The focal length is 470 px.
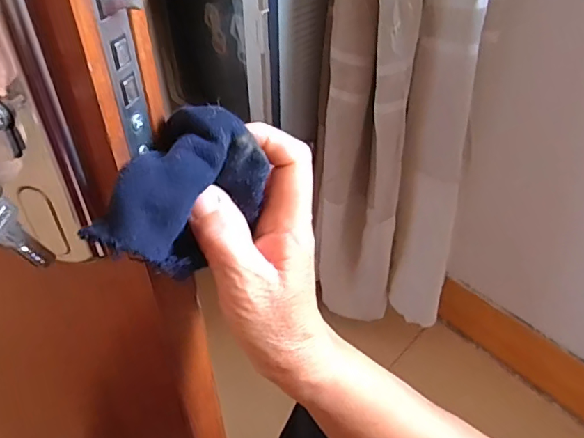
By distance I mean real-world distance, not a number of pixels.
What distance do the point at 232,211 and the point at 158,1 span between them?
0.773 metres

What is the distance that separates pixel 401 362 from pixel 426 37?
0.810 meters

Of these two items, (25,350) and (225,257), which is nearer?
(225,257)

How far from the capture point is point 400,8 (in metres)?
0.638

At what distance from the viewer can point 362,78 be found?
0.762 meters

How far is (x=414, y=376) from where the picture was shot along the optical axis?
1205 mm

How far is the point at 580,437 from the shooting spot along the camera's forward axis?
1.050m

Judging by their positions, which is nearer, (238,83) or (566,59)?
(566,59)

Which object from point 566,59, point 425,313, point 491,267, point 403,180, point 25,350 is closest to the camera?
point 566,59

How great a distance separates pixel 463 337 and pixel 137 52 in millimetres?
1154

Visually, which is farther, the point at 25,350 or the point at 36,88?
the point at 25,350

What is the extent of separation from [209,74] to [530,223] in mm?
698

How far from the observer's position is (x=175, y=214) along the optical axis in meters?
0.207

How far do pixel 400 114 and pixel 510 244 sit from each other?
16.23 inches

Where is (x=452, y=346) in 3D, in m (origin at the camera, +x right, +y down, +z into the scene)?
(0.389, 0.298, 1.179)

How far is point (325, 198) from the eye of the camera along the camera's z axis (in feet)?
3.115

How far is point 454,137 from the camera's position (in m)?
0.738

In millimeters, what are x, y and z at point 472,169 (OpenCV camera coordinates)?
(379, -106, 971)

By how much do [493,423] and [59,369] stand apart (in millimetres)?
1090

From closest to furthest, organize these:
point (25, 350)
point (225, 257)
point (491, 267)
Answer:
1. point (225, 257)
2. point (491, 267)
3. point (25, 350)

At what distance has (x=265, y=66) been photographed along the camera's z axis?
759 mm

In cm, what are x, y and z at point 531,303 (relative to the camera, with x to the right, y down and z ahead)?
(50.7, 17.2, 101.7)

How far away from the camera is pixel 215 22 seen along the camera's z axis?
31.65 inches
